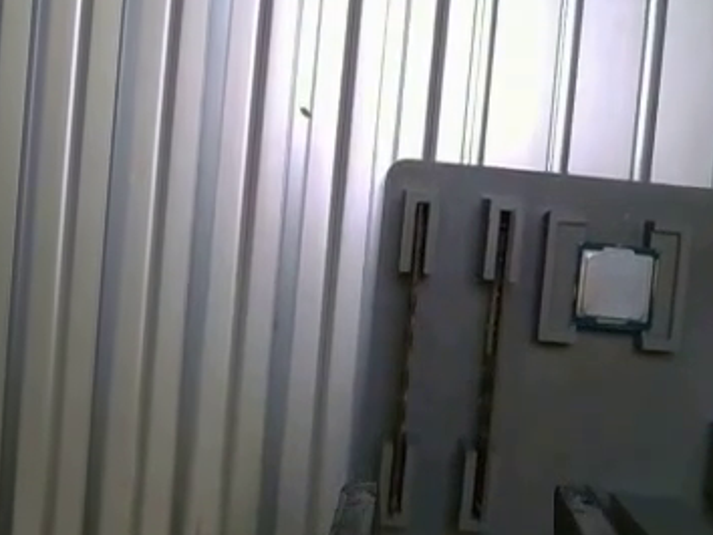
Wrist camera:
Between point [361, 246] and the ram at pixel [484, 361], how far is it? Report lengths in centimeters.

7.6

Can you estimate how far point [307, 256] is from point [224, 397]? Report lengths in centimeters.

7.4

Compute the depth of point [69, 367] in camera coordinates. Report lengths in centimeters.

36.8

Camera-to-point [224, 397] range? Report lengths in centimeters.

36.7

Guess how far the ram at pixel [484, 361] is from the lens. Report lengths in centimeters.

35.5

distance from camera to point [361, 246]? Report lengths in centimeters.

36.2

